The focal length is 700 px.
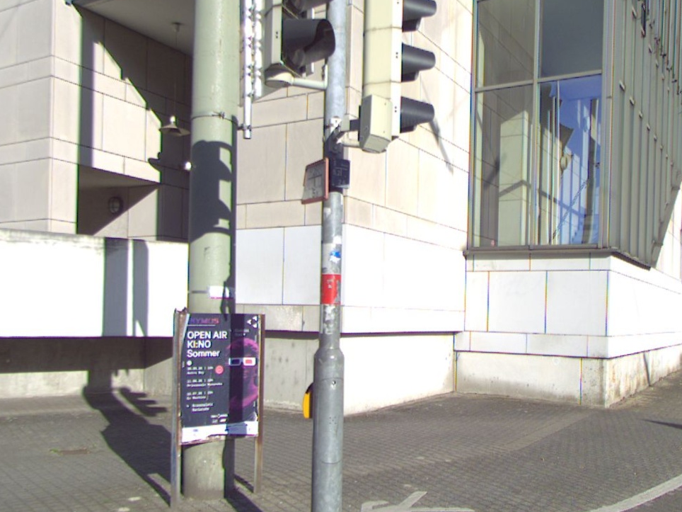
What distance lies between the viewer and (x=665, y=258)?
49.9 feet

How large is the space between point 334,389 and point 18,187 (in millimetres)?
7021

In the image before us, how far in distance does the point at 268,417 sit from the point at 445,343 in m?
4.12

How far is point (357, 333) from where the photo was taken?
915cm

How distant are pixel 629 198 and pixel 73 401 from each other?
355 inches

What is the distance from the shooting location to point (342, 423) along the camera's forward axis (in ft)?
26.1

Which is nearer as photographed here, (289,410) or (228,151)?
(228,151)

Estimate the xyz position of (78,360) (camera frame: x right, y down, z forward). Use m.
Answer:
(-3.74, 1.44, 10.09)

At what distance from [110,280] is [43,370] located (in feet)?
6.26

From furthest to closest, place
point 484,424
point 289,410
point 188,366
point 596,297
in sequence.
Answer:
point 596,297, point 289,410, point 484,424, point 188,366

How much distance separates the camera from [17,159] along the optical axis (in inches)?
487

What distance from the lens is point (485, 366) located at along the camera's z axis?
11.5 m

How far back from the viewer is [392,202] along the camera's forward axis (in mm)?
9671

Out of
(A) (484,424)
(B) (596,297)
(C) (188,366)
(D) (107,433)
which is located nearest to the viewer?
(C) (188,366)

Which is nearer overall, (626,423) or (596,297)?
(626,423)

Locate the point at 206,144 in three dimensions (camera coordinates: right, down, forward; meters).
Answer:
(-0.94, -0.74, 5.02)

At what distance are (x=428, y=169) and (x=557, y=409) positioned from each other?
12.6 ft

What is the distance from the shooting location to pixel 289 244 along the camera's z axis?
9.14m

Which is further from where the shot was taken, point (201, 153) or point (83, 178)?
point (83, 178)

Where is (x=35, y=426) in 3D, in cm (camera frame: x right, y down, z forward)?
(-332, 178, 764)

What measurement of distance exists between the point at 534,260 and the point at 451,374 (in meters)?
2.28

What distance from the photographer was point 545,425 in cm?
811

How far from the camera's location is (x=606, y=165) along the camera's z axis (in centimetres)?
1077
